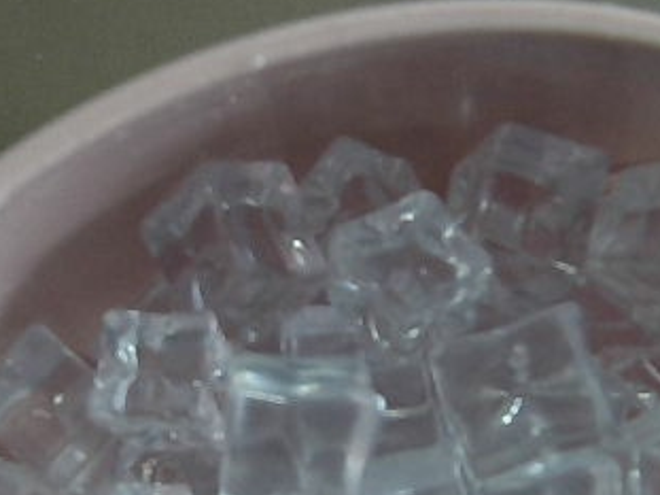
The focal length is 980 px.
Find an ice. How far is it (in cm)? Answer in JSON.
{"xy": [406, 272], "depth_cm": 15.4}
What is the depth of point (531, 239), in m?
0.160
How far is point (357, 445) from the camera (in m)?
0.153
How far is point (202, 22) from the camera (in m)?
0.200
